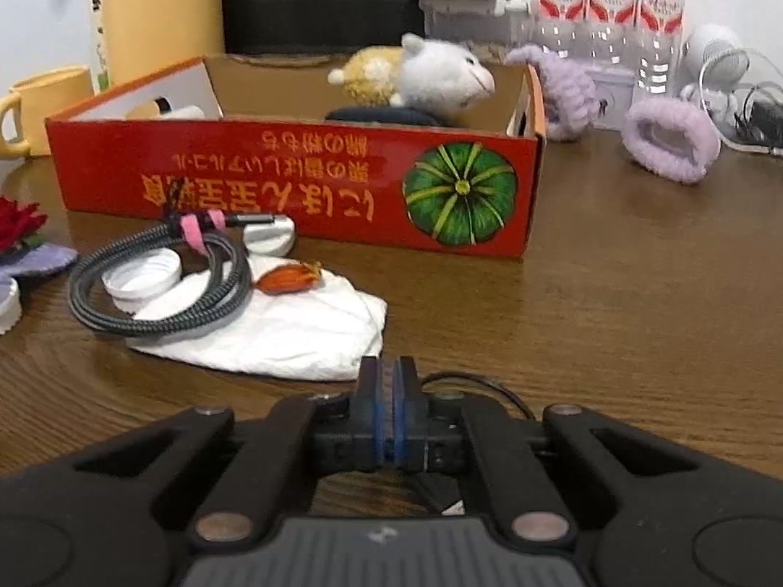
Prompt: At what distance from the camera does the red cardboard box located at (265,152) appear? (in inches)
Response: Approximately 11.4in.

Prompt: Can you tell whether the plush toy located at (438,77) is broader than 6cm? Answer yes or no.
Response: No.

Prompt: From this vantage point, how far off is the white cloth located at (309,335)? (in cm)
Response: Approximately 21.0cm.

